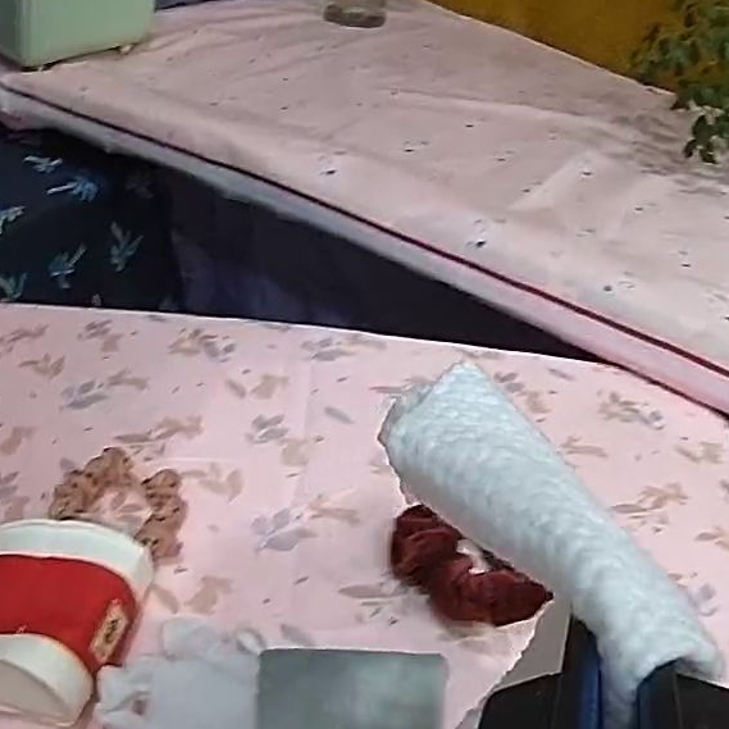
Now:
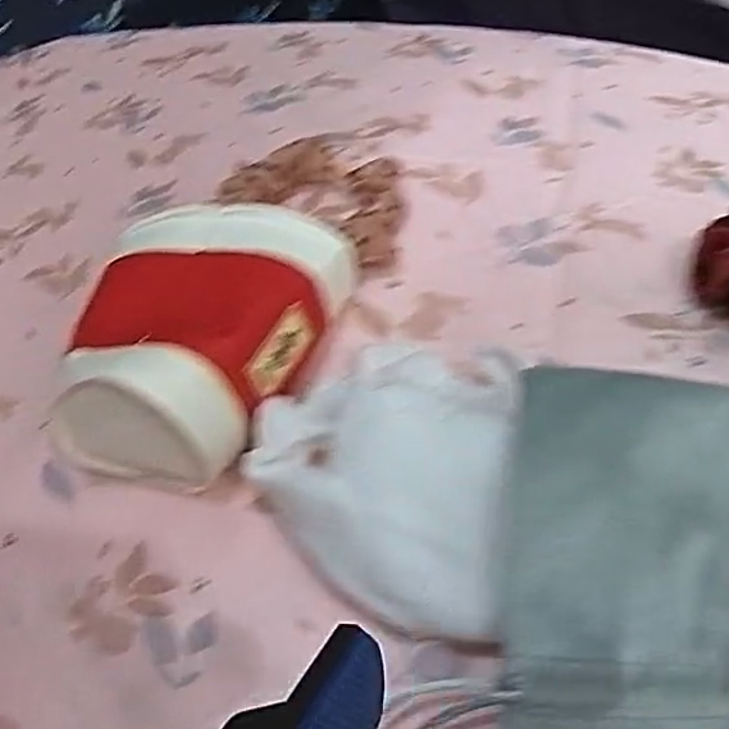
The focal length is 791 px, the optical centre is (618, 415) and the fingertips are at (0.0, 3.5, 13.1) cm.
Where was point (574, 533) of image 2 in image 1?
out of view
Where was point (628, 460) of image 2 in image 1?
[324, 710]
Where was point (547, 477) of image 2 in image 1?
[275, 724]
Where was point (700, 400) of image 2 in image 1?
[374, 664]
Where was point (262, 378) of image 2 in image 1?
[99, 652]
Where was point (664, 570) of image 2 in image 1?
out of view
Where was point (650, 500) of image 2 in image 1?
out of view
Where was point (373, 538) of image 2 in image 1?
out of view
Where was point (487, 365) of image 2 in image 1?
[244, 639]
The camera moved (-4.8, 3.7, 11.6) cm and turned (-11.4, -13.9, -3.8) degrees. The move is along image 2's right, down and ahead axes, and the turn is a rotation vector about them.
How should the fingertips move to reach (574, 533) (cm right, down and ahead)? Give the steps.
Same point in image 1: out of view, so can't triangulate
Depth by eye ≈ 18.0 cm
Right of the camera = (x - centre x) × depth / focal length = (574 - 618) × 18.0 / 791 = -1.0 cm
Down from the camera = (y - centre y) × depth / focal length = (533 - 415) × 18.0 / 791 = 2.7 cm
Offset = (right, down, depth) - fingertips = (-1.0, 2.7, 18.0) - (0.0, 3.5, 13.1) = (-1.0, -0.8, 4.9) cm
Would closing now pinch that exact spot? no
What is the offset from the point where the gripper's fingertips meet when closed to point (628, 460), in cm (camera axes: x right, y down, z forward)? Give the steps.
Same point in image 1: (324, 710)
Lens distortion: too large to triangulate
Depth by eye ≈ 18.8 cm
Right of the camera = (x - centre x) × depth / focal length = (628 - 618) × 18.8 / 791 = 0.2 cm
Down from the camera = (y - centre y) × depth / focal length = (460 - 415) × 18.8 / 791 = 1.1 cm
Offset = (right, down, depth) - fingertips = (0.2, 1.1, 18.8) - (0.0, 3.5, 13.1) = (0.2, -2.4, 5.7) cm
Would closing now pinch that exact spot? no
